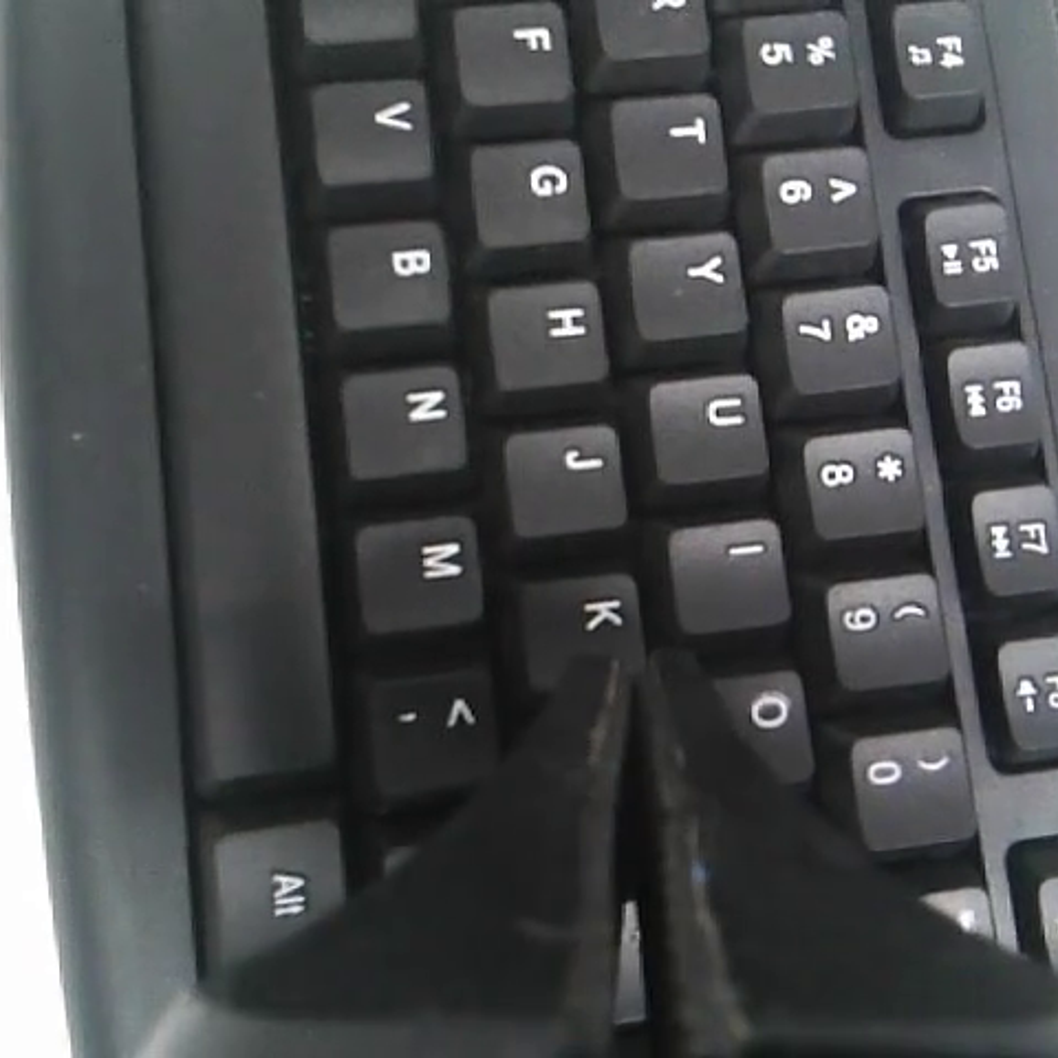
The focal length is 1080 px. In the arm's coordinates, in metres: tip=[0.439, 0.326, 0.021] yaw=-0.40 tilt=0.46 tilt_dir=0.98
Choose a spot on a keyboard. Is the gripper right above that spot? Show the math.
Keyboard: pixel (461, 347)
Spot straight below the gripper: (621, 771)
Offset right in the picture ≈ -0.021 m
Offset up in the picture ≈ 0.053 m
Picture right, in the arm's axes = (cos(yaw), sin(yaw)) = (cos(-0.40), sin(-0.40)) = (0.921, -0.389)
Picture up, in the arm's axes = (-sin(yaw), cos(yaw)) = (0.389, 0.921)
Move = offset right × picture right + offset up × picture up = -0.021 × (0.921, -0.389) + 0.053 × (0.389, 0.921) = (0.001, 0.057) m
New position = tip + move = (0.439, 0.326) + (0.001, 0.057) = (0.440, 0.383) m
Length of the move = √(0.001² + 0.057²) = 0.057 m
Lined up (within 0.02 m)? 0.057 ≥ 0.02, so no
